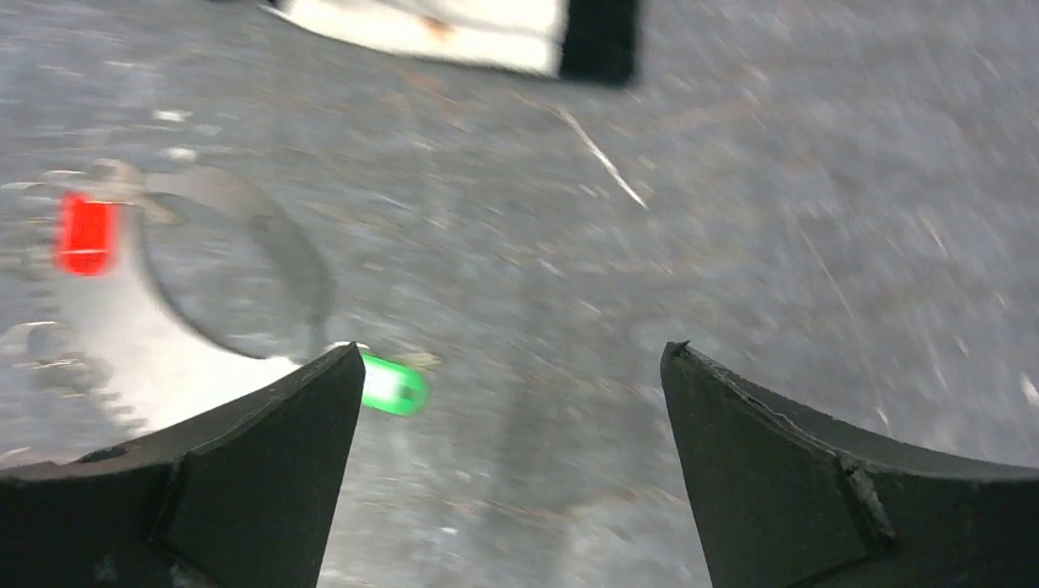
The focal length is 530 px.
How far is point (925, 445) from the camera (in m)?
0.240
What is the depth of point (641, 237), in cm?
26.3
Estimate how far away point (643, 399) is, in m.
0.246
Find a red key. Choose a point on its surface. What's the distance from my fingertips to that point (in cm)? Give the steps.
Where the fingertips would meet: pixel (511, 355), depth: about 15.0 cm
Red key: pixel (88, 221), depth: about 26.9 cm
Ahead = object depth - fingertip depth = 26.9 - 15.0 = 11.9 cm
Right of the fingertips: about -21.8 cm
Down from the fingertips: about -5.5 cm
Distance = sqrt(ahead^2 + right^2 + down^2) = sqrt(11.9^2 + (-21.8)^2 + (-5.5)^2) = 25.4 cm
